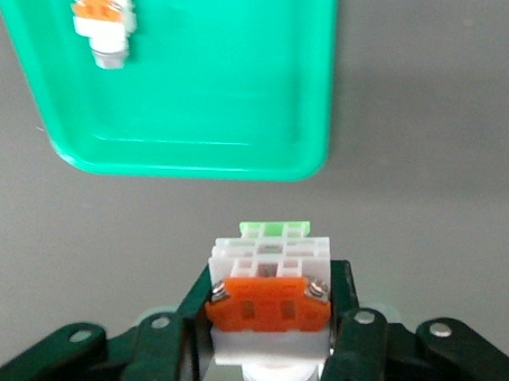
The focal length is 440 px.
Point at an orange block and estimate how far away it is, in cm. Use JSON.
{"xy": [263, 305], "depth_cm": 12.5}
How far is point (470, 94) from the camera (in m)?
0.403
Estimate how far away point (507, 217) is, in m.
0.489
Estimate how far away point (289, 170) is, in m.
0.428
